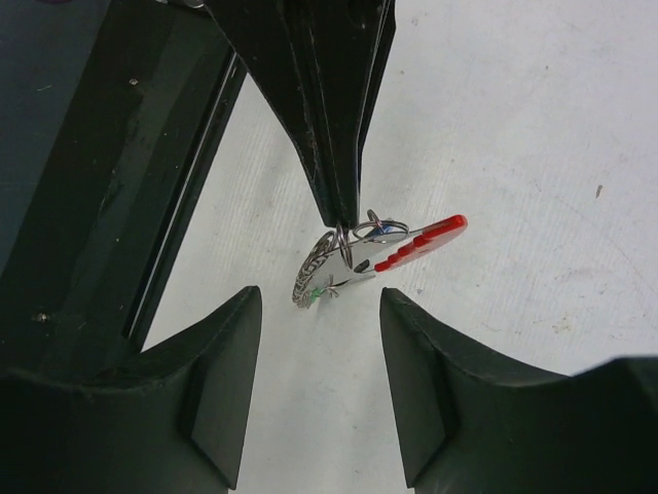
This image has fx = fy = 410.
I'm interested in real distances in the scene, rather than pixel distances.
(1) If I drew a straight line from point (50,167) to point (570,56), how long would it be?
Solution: Somewhere around 507 mm.
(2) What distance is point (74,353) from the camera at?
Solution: 377 mm from the camera.
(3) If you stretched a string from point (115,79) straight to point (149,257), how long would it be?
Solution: 182 mm or so.
